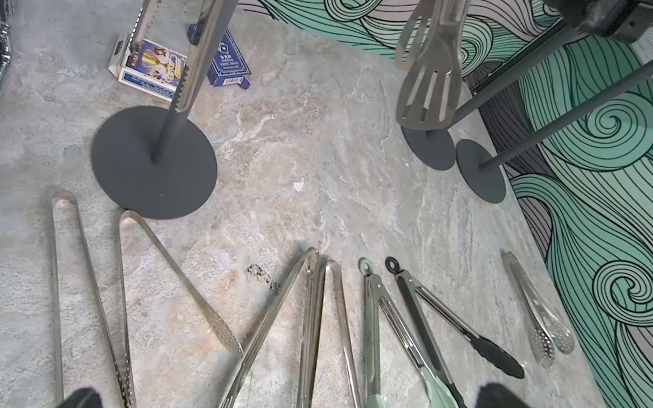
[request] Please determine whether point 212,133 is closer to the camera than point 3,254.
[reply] No
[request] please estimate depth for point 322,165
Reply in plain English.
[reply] It's 57.7 centimetres away.
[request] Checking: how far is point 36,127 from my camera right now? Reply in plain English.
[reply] Its depth is about 37.0 centimetres.
